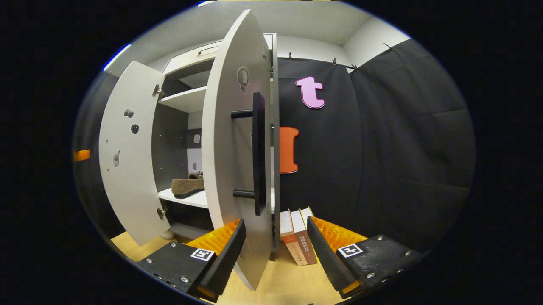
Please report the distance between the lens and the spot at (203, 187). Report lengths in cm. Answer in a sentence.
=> The z-distance from the camera to the spot at (203, 187) is 58.1 cm.
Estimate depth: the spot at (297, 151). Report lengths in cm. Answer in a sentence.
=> The z-distance from the camera to the spot at (297, 151) is 87.9 cm.
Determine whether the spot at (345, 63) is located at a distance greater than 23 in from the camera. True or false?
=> true
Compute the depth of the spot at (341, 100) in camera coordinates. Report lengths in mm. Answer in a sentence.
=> In this image, the depth of the spot at (341, 100) is roughly 840 mm.
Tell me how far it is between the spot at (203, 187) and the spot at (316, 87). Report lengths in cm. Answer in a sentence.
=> As the crow flies, the spot at (203, 187) to the spot at (316, 87) is 103.6 cm.
